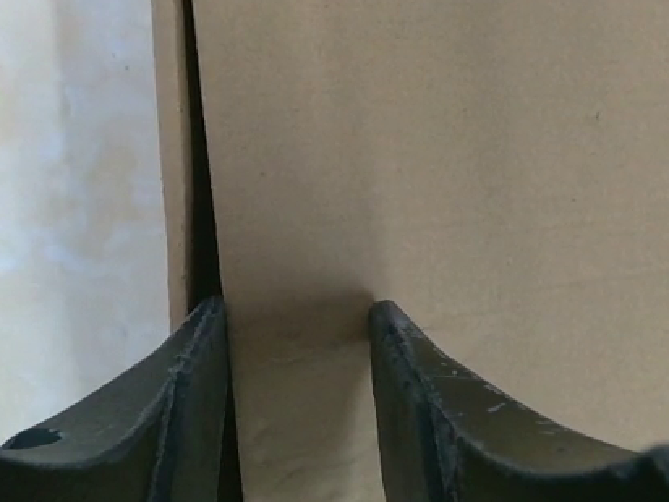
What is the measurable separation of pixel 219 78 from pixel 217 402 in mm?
70

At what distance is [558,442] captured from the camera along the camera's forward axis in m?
0.074

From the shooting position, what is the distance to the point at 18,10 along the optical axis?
0.180 metres

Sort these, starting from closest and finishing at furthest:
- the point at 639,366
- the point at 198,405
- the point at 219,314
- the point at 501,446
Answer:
the point at 501,446 → the point at 198,405 → the point at 219,314 → the point at 639,366

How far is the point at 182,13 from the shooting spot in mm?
139

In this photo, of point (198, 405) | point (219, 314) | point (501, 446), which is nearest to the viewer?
point (501, 446)

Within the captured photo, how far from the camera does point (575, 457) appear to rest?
0.040 m

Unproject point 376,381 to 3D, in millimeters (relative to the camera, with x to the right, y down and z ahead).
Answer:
(9, 28, 139)

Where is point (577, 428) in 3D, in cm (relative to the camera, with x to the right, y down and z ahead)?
(6.6, 4.8, 17.6)

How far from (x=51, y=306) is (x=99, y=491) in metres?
0.147

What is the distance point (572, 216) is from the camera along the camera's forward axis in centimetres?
17.3

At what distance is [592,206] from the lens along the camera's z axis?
174 mm

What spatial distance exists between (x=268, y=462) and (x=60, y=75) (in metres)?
0.126

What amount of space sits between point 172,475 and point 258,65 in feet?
0.308

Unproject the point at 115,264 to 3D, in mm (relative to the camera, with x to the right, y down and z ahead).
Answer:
(-67, 4, 191)

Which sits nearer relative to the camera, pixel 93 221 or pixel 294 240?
pixel 294 240

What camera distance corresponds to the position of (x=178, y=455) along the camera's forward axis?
0.085 meters

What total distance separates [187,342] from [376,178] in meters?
0.064

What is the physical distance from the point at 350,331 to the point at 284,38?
0.071m

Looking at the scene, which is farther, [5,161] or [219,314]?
[5,161]

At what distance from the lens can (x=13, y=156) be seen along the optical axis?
18.1cm

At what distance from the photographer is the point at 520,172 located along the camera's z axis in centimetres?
16.8

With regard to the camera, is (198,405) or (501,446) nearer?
(501,446)
